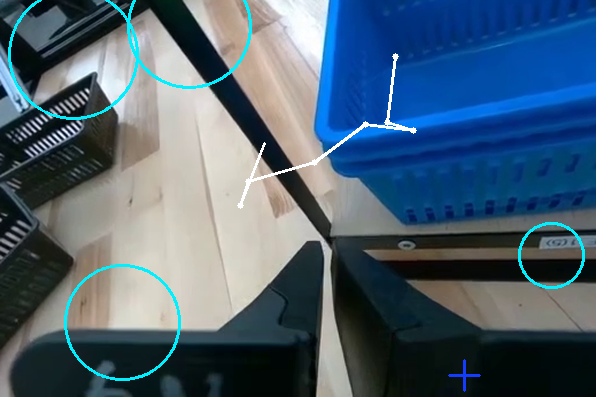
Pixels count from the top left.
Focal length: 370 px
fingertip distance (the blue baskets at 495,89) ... 14.3 centimetres
